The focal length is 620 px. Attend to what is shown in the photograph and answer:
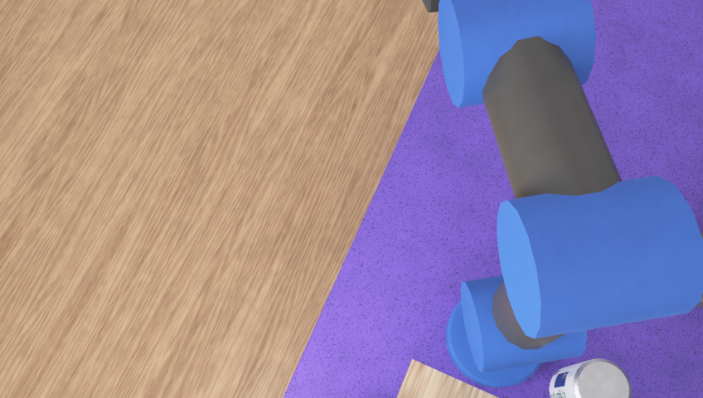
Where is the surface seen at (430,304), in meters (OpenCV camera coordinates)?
(0.112, 0.150, 0.882)

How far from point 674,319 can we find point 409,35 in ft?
4.14

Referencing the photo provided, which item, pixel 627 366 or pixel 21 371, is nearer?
pixel 627 366

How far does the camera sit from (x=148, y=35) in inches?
76.57

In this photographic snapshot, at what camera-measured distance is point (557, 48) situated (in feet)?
1.65

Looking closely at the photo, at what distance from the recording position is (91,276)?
66.58 inches

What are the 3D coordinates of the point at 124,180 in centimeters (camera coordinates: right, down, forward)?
(-65.1, -5.4, 178.2)

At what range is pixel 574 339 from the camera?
647mm

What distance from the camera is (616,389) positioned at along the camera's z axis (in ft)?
2.35

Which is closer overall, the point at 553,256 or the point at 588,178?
the point at 553,256

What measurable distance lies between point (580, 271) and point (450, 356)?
0.48 metres

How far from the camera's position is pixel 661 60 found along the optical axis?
99.4 centimetres

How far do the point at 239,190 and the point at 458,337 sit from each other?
105.2 cm

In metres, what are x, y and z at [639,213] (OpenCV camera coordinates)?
(0.190, 0.010, 0.410)

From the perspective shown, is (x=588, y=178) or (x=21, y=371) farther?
(x=21, y=371)

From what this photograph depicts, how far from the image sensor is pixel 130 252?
170.9 cm

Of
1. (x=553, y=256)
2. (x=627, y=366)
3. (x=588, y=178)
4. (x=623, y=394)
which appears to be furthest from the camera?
(x=627, y=366)

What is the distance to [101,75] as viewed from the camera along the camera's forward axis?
1.90 m

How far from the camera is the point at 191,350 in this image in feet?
5.29

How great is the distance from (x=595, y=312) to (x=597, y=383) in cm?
36.0

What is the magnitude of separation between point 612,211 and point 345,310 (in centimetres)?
52.8

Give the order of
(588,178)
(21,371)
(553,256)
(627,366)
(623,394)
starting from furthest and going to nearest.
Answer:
(21,371), (627,366), (623,394), (588,178), (553,256)

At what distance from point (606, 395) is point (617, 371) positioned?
0.03 m
